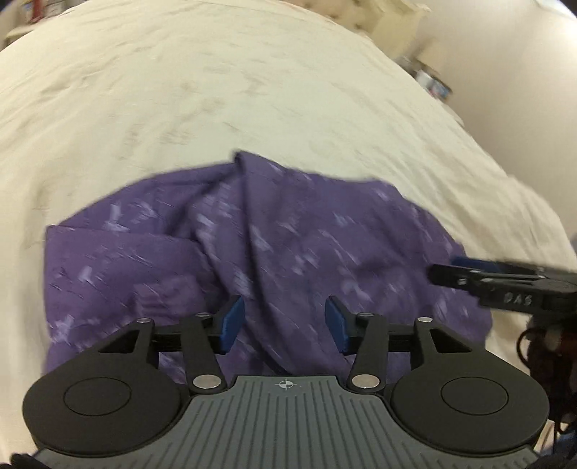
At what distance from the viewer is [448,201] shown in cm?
40.9

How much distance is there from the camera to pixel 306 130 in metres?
0.368

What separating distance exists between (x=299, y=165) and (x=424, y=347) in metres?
0.271

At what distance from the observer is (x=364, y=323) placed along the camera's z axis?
0.326ft

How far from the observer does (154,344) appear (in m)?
0.085

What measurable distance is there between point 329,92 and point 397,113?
0.676ft

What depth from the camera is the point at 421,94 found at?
0.819 m

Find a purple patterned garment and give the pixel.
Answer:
(289, 245)

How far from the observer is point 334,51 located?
2.403 feet

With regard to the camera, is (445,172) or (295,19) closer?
(445,172)

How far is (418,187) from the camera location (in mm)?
398

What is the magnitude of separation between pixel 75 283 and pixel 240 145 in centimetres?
22.5

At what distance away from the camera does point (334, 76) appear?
0.580 meters

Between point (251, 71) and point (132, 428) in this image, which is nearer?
point (132, 428)

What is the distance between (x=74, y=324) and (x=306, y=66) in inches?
27.02

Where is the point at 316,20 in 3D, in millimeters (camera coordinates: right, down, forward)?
(174, -1071, 926)

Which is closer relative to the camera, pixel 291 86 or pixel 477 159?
pixel 291 86

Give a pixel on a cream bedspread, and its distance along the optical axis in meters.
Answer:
[216,91], 0.347 meters

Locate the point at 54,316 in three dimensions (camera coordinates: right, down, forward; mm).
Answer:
(-146, 46, 124)
